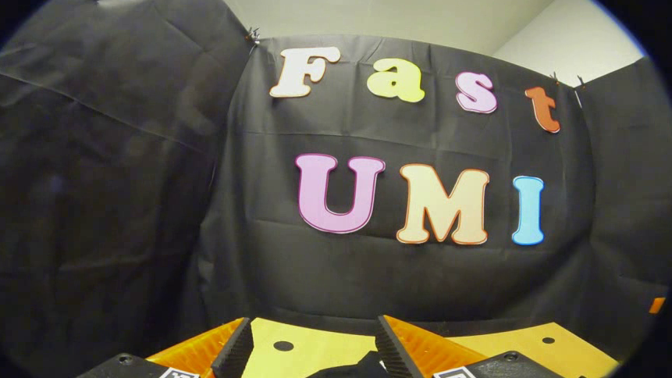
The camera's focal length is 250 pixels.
the depth at the point at x=426, y=371?
A) 0.142 metres
B) 0.099 metres
C) 0.070 metres
D) 0.202 metres
C) 0.070 metres
Judge whether the point at x=321, y=136 lies more than 0.5 metres away from the camera.
A) Yes
B) No
A) Yes
In this picture, how far from the camera is the point at x=437, y=36?
A) 0.624 metres
B) 0.441 metres
C) 0.311 metres
D) 0.884 metres
D) 0.884 metres
Looking at this photo, would you say the point at x=389, y=342 is nearer to the camera than the point at x=407, y=243?
A) No
B) Yes
B) Yes
Would you say the point at x=524, y=133 lies more than 0.3 metres from where the camera is?
A) No
B) Yes
B) Yes
quick q: the point at x=404, y=160 under 1 metre from the cam?
A) No
B) Yes
B) Yes
